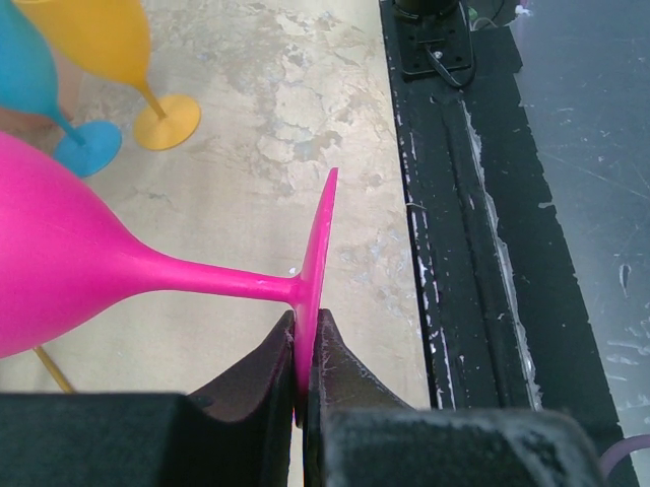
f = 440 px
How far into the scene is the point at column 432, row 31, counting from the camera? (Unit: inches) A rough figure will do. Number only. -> 17
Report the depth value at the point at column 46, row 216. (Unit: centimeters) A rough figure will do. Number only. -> 11
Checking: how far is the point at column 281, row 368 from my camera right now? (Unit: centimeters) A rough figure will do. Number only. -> 10
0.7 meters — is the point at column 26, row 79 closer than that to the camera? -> yes
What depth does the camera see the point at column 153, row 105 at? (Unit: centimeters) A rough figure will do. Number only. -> 44
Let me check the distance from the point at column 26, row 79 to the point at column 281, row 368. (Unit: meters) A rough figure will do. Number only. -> 0.39
